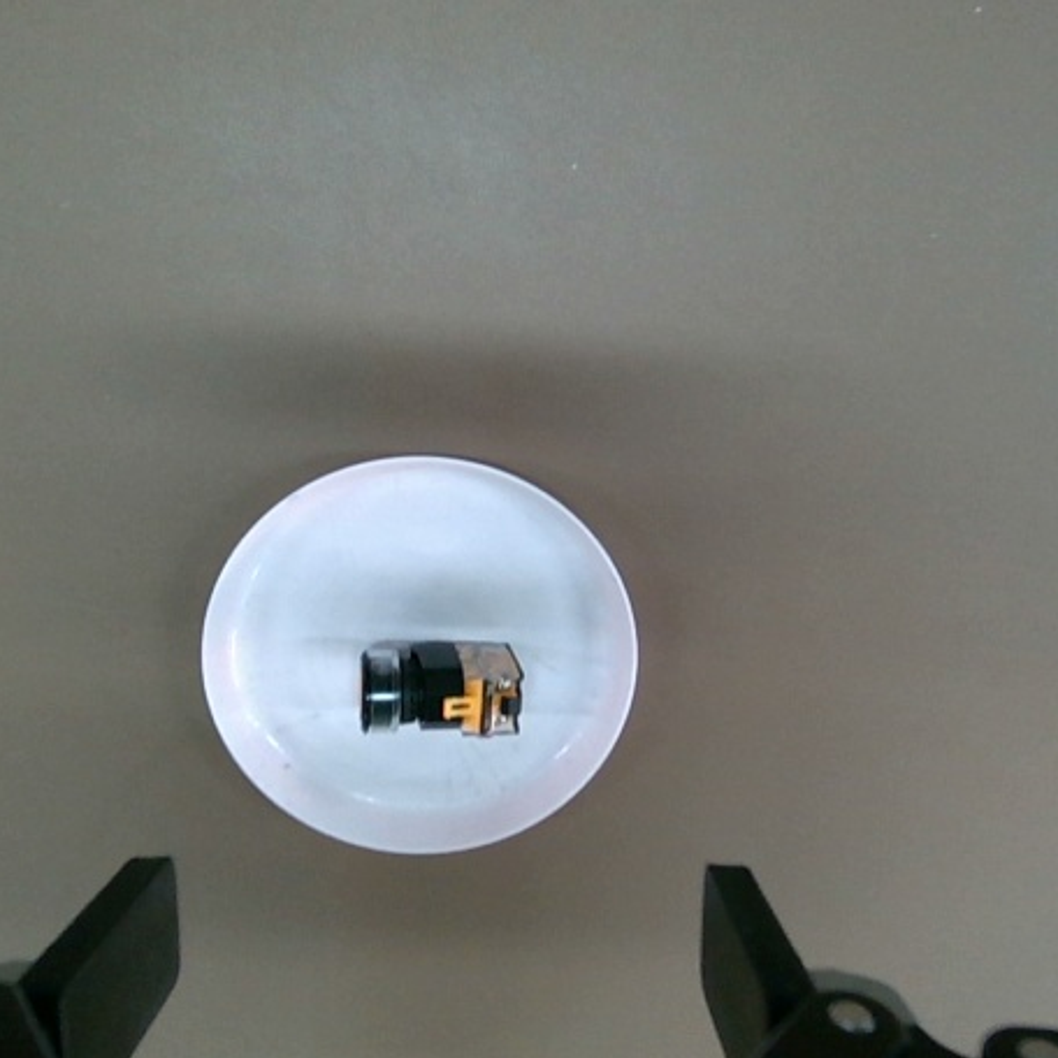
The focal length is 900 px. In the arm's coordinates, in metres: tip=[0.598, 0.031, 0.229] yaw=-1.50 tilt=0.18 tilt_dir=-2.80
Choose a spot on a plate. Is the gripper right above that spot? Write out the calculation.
Plate: pixel (400, 546)
Spot straight below the gripper: (448, 546)
Gap right in the picture ~ -0.021 m
Gap up in the picture ~ 0.000 m
Picture right, in the arm's axes = (cos(yaw), sin(yaw)) = (cos(-1.50), sin(-1.50)) = (0.071, -0.997)
Picture up, in the arm's axes = (-sin(yaw), cos(yaw)) = (0.997, 0.071)
Move = gap right * picture right + gap up * picture up = -0.021 * (0.071, -0.997) + 0.000 * (0.997, 0.071) = (-0.001, 0.021) m
Goal = tip + move = (0.598, 0.031) + (-0.001, 0.021) = (0.597, 0.052) m
Distance to move = sqrt((-0.001)**2 + 0.021**2) = 0.021 m
Lined up (within 0.02 m)? 0.021 >= 0.02, so no
